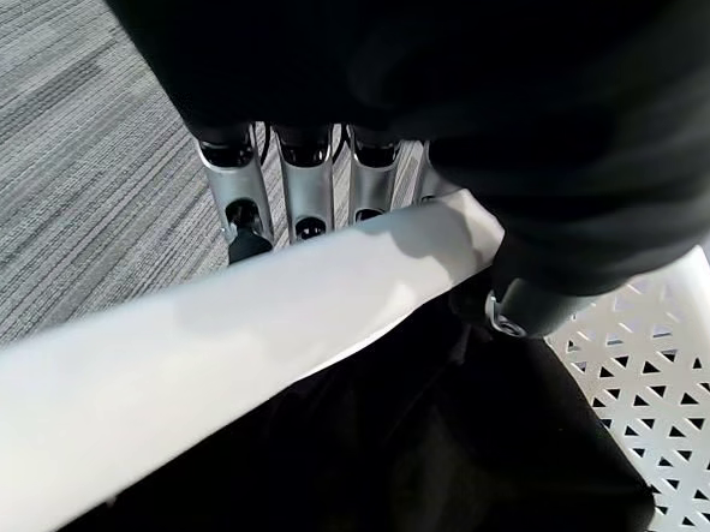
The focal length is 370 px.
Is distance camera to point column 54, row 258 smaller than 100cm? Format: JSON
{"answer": true}
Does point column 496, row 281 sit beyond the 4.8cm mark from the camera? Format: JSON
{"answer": true}
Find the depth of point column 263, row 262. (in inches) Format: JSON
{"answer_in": 3.2}
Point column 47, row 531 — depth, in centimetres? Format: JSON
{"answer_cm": 5.9}
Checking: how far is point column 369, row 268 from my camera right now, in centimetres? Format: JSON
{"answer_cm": 8.9}
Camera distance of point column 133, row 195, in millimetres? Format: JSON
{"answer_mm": 669}
